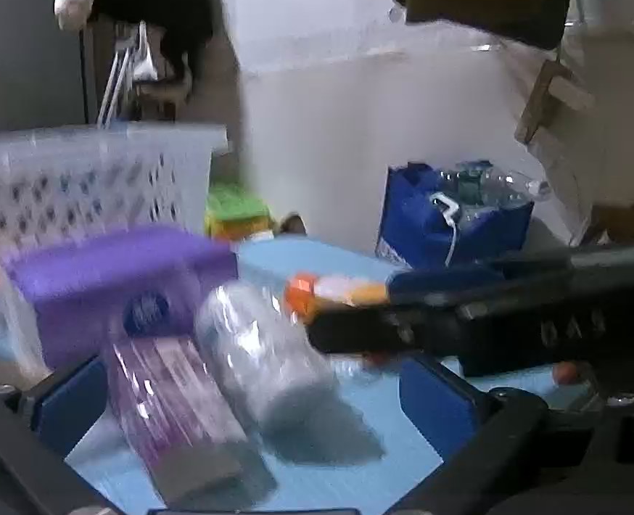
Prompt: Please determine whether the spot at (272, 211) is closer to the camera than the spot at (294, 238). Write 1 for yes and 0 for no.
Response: 0

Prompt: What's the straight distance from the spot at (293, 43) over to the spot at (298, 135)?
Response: Going straight from the spot at (293, 43) to the spot at (298, 135) covers 0.2 m.

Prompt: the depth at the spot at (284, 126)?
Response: The spot at (284, 126) sits 1.3 m from the camera.

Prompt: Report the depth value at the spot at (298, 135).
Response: Along the camera's viewing axis, the spot at (298, 135) is 1.3 m out.

